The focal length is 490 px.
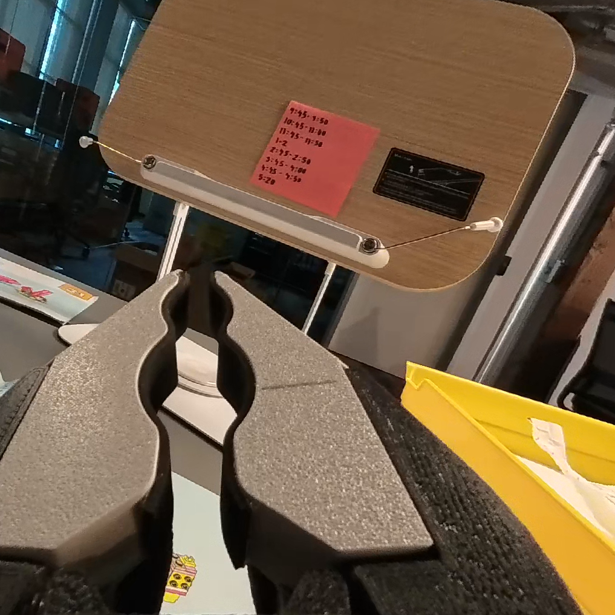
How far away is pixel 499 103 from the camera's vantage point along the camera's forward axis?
1.345ft

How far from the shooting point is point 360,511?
0.235 ft

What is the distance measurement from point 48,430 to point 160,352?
29 mm

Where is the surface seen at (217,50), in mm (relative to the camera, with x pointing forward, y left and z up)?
(427, 84, 226)

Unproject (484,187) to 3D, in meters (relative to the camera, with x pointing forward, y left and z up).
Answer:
(0.398, -0.121, 0.087)

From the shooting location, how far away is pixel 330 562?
0.212 feet

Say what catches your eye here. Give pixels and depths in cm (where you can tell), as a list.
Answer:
- wooden book stand [341,91]: 41.7 cm
- yellow bin [499,430]

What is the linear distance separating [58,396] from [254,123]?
374 millimetres

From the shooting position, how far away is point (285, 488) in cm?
7.3

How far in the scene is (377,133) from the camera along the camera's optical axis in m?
0.41

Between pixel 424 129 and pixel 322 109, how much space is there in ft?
0.26

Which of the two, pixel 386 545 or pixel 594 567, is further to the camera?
pixel 594 567

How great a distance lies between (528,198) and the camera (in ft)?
13.52

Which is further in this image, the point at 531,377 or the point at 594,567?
the point at 531,377

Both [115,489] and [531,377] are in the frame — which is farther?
[531,377]

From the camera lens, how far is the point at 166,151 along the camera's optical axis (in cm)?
40.9

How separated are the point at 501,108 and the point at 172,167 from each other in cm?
25.2

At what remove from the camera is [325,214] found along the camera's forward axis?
397 mm
